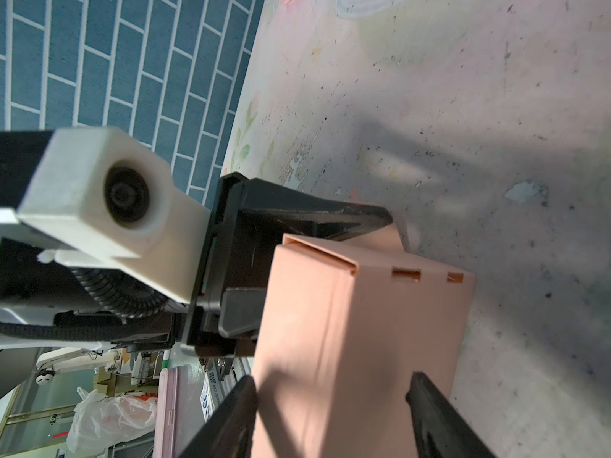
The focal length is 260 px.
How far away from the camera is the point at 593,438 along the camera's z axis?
0.09m

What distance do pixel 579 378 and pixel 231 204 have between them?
0.588ft

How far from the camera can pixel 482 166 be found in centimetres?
14.0

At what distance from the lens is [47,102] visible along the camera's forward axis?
515 millimetres

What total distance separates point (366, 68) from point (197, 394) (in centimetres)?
59.2

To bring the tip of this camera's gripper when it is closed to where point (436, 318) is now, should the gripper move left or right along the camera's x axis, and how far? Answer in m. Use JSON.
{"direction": "right", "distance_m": 0.052}

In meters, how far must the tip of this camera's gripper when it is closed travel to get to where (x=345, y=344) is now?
0.03

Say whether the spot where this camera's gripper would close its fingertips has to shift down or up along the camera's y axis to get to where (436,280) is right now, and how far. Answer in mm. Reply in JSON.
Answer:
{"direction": "up", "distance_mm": 33}

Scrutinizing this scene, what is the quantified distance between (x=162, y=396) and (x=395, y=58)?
805 millimetres

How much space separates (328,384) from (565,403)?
10.7 cm

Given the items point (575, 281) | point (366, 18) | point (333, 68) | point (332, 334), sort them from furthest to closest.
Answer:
point (333, 68) → point (366, 18) → point (575, 281) → point (332, 334)

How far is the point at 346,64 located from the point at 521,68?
0.17 meters

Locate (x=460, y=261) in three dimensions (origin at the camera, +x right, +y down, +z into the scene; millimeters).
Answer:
(91, 18, 142)

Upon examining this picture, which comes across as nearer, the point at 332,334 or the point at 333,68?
the point at 332,334

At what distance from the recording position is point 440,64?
174 millimetres

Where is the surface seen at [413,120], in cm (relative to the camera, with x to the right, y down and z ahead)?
(8.0, -7.5, 18.6)

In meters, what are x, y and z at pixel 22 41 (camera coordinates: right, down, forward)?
(-0.448, -0.280, 0.476)

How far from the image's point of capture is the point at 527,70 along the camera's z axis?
0.425 feet

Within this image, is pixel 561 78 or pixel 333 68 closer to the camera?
pixel 561 78

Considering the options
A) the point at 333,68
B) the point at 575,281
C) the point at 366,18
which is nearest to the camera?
the point at 575,281

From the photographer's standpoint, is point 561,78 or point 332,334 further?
point 561,78

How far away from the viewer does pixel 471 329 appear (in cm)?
13.1

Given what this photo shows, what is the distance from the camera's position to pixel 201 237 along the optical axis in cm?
15.7

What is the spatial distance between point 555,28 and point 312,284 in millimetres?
170

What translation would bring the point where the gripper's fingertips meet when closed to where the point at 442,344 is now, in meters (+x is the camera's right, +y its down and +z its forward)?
(0.059, -0.001, 0.027)

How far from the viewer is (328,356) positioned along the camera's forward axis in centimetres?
7.9

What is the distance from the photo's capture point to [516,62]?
0.14 metres
